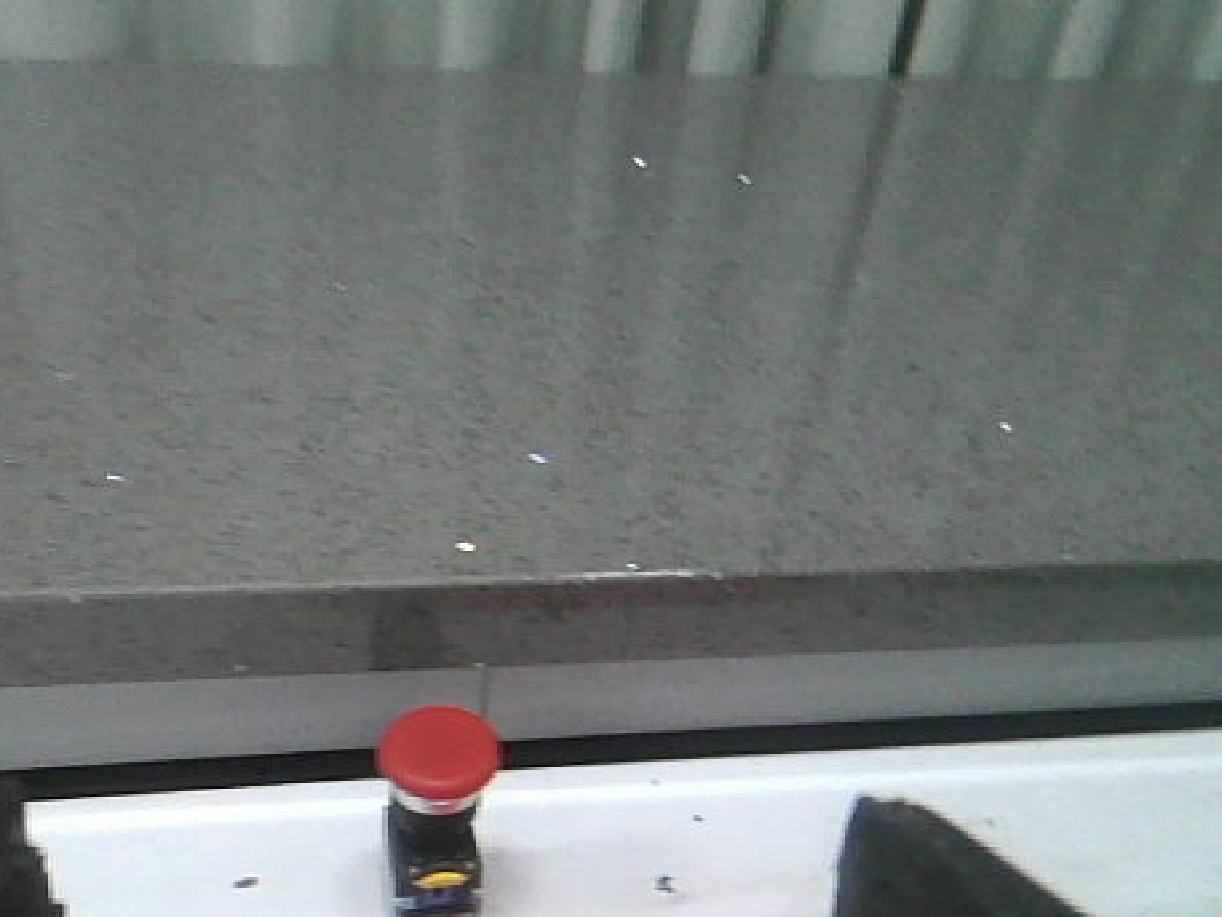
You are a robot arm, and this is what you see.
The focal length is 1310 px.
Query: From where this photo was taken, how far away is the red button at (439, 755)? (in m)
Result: Roughly 0.409 m from the viewpoint.
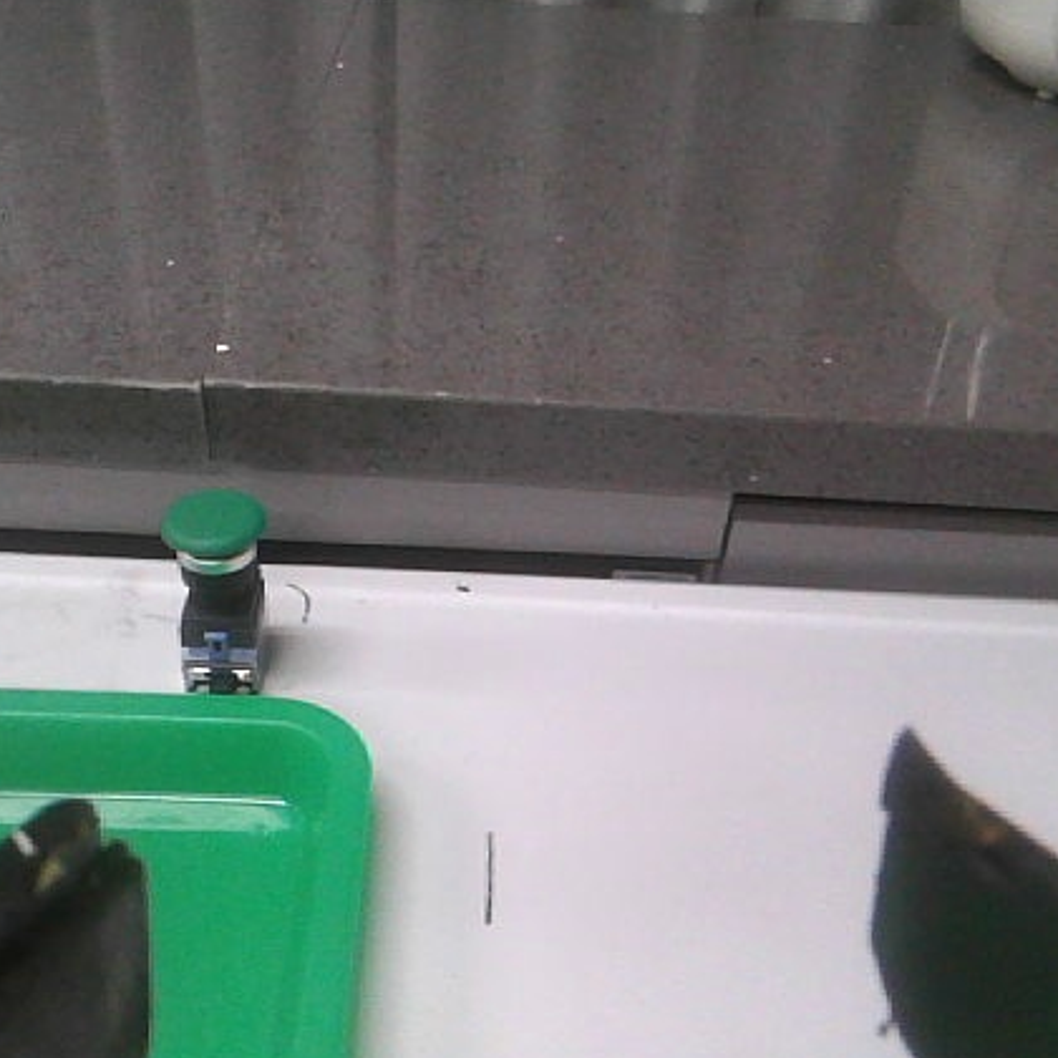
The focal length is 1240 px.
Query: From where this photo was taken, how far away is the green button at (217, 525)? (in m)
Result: Roughly 0.456 m from the viewpoint.
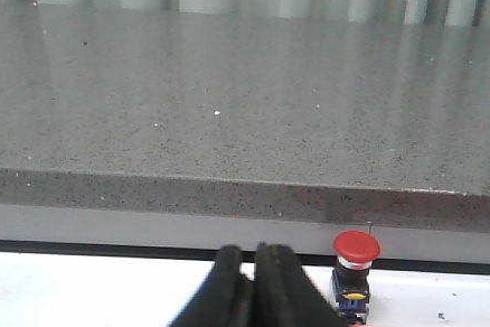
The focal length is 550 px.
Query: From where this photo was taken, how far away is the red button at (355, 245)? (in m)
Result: Roughly 0.461 m from the viewpoint.
